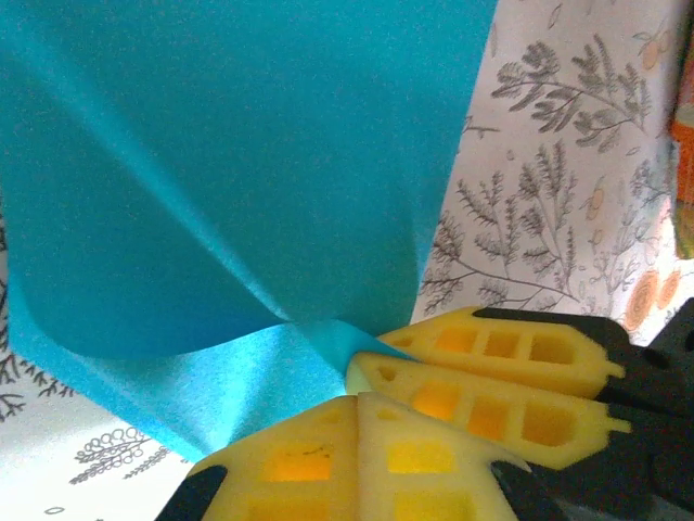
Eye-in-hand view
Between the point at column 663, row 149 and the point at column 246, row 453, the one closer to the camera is the point at column 246, row 453.
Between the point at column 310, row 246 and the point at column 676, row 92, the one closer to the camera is the point at column 310, row 246.
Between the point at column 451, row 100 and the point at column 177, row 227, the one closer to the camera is the point at column 177, row 227.
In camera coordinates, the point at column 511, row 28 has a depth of 0.121 metres.
